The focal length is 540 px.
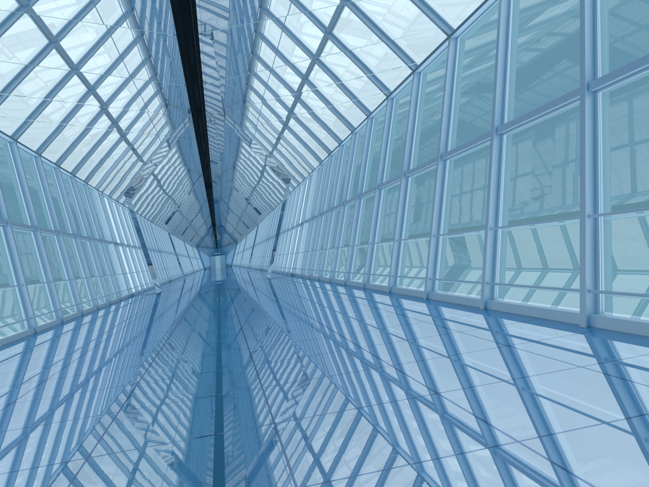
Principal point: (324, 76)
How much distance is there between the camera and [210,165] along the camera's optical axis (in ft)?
52.5

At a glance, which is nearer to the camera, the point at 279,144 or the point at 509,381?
the point at 509,381

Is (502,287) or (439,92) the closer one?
(502,287)

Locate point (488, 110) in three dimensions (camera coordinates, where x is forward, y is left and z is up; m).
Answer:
(39.02, -11.91, -2.50)

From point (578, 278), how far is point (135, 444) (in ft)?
134

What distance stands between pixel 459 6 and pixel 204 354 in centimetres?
608

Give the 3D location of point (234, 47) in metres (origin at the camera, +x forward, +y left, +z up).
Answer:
(7.25, 1.22, 0.39)

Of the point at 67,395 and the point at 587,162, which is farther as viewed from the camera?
the point at 587,162

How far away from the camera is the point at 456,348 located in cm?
455

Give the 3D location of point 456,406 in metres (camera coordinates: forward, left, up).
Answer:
(3.02, -0.74, -1.86)

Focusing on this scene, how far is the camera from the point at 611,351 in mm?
3822

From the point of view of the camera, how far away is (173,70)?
25.2ft

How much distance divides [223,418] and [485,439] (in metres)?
1.67

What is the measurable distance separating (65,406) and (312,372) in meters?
1.91

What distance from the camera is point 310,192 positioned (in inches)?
972

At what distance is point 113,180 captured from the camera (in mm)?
19671

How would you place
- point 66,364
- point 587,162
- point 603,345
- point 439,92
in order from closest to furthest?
point 603,345, point 587,162, point 66,364, point 439,92

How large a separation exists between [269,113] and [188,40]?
4749 millimetres

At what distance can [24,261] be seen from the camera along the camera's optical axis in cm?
2463

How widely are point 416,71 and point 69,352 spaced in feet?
26.8

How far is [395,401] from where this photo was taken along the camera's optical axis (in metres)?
3.26

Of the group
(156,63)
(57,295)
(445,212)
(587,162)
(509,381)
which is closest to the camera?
(509,381)

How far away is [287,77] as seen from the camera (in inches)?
370
